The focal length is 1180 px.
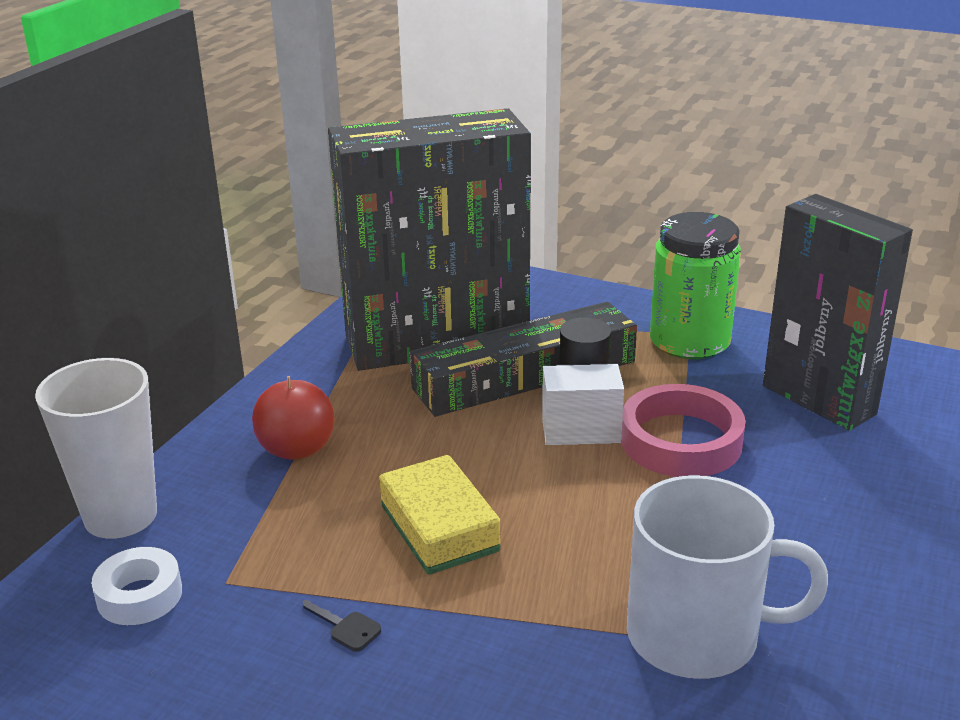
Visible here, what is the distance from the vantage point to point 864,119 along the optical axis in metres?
4.03

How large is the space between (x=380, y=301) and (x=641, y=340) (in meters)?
0.25

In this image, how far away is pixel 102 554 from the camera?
0.84 m

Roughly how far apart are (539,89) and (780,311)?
1.35 metres

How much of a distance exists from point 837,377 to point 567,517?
10.14 inches

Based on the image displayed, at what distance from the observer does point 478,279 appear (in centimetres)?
103.0

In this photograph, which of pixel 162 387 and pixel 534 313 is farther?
pixel 162 387

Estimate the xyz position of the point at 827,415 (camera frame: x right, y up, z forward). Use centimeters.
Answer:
(28.6, -4.6, 96.7)

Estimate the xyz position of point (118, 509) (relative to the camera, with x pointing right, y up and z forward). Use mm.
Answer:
(-258, -107, 839)

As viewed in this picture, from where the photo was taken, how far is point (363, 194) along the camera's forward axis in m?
0.96

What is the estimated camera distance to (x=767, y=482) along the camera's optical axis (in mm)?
899

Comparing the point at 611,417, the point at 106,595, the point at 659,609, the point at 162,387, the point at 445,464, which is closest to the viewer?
the point at 659,609

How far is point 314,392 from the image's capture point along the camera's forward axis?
915 millimetres

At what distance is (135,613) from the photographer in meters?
0.77

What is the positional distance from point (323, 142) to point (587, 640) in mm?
2169

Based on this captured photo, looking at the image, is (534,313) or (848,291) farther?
(534,313)

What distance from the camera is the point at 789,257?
0.94 metres

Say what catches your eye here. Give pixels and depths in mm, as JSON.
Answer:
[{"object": "box", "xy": [835, 308], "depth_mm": 923}]
